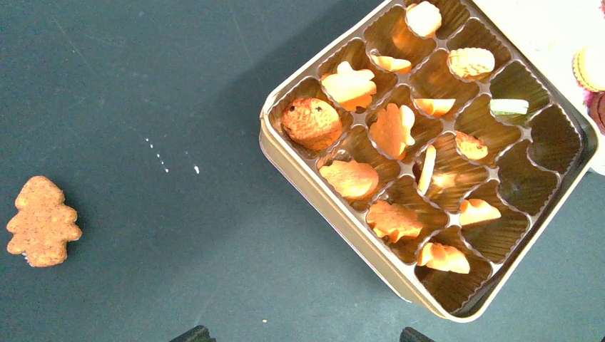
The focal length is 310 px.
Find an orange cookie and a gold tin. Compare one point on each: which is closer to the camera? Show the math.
Orange cookie: pixel (43, 227), depth ≈ 19.0 cm
Gold tin: pixel (543, 142), depth ≈ 24.0 cm
Compare the depths: 19.0 < 24.0
Answer: orange cookie
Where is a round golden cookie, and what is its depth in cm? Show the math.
Pixel: (312, 122)
Opposite edges: (295, 141), (329, 104)
Span in pixels = √((329 - 295)² + (141 - 104)²) = 50 px
Actual span ≈ 3.4 cm
Distance = focal length × actual span / span in pixels = 310 × 3.4 / 50 = 21.1 cm
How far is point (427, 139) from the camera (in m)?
0.21
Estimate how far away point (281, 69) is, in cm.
24.8
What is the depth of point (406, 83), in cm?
20.1
